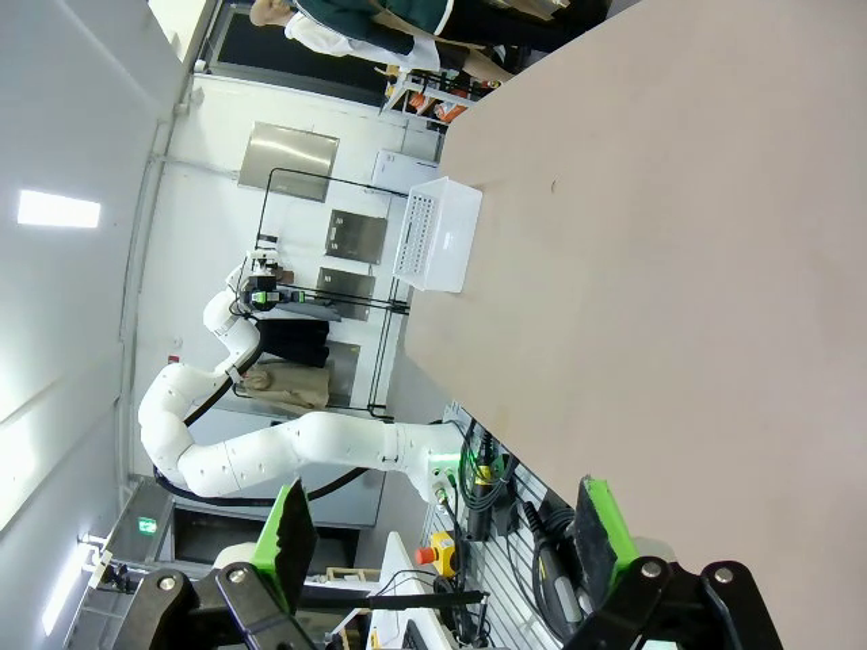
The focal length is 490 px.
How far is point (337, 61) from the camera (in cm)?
373.8
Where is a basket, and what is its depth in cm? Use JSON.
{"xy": [440, 237], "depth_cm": 84.4}
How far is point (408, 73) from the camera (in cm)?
271.7
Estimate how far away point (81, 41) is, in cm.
159.1
